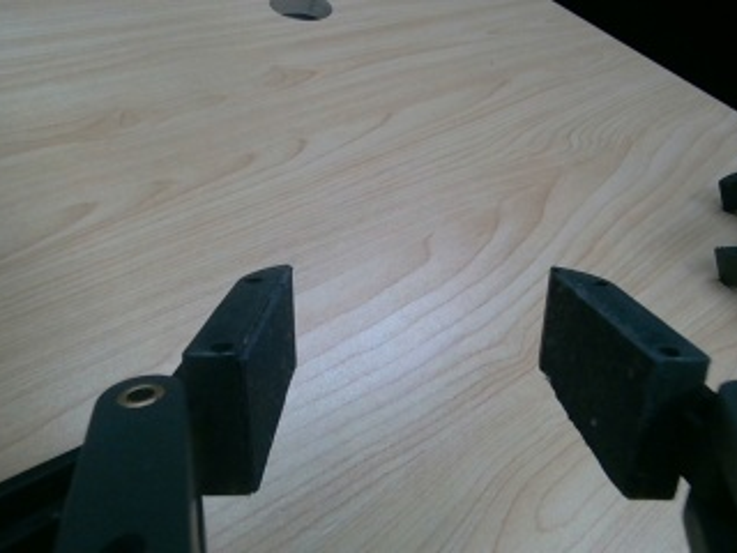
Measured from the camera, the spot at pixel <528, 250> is 0.263 metres away.
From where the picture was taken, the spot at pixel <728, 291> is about 0.269 metres away.
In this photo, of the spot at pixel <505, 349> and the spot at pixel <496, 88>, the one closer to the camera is the spot at pixel <505, 349>.
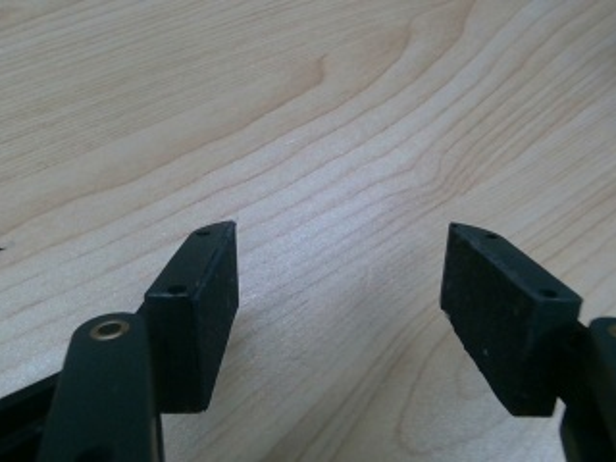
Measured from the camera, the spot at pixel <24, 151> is 0.137 metres away.
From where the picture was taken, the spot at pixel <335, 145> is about 0.152 metres away.
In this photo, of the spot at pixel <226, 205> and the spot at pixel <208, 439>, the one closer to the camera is the spot at pixel <208, 439>.
